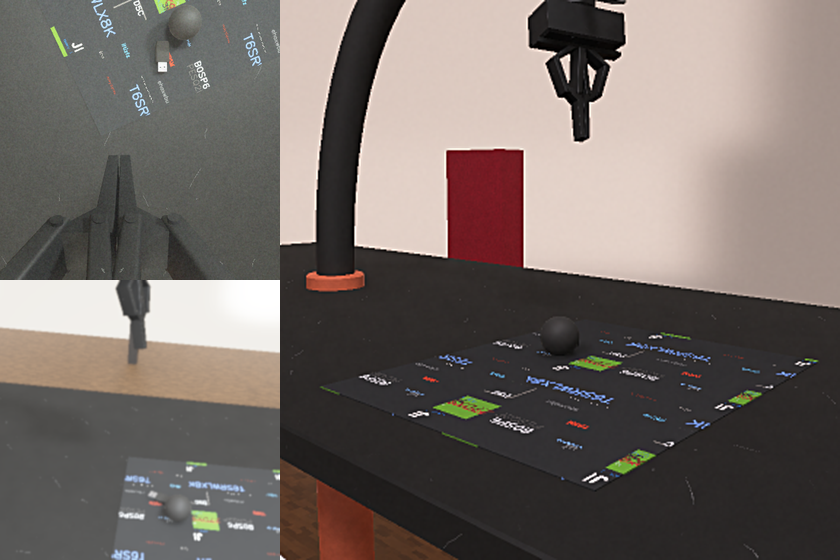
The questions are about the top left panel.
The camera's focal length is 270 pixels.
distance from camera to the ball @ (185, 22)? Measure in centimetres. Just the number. 31.4
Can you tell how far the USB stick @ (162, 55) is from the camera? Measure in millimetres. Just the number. 348
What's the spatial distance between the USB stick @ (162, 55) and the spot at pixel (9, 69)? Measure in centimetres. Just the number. 19.7
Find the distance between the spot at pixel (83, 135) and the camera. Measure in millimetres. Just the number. 365
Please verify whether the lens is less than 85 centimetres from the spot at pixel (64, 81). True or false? True.
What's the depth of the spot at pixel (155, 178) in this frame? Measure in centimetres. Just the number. 38.7
